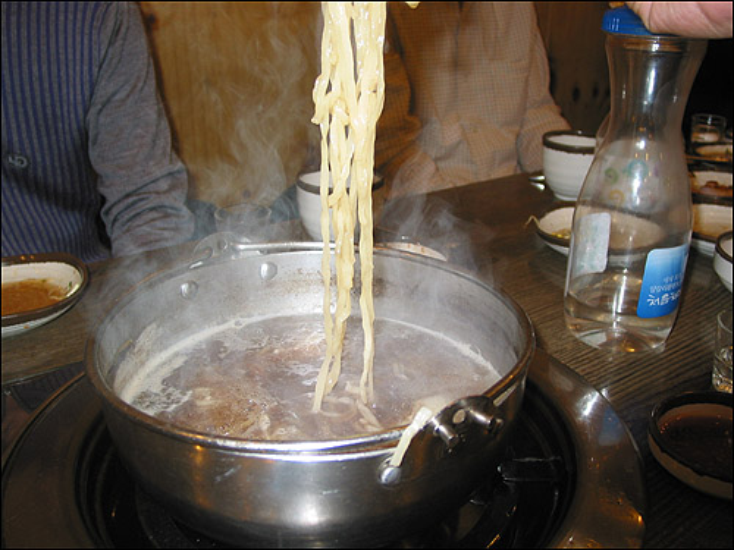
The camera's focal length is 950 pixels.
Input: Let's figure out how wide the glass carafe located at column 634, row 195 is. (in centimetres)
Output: approx. 9.5 centimetres
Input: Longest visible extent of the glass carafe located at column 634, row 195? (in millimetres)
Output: approx. 274 millimetres
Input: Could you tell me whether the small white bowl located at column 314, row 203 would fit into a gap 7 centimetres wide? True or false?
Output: false
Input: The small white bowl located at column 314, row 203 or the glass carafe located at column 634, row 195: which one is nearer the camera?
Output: the glass carafe
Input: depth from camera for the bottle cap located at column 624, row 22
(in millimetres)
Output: approx. 715 millimetres
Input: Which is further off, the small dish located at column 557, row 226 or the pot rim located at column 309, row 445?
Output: the small dish
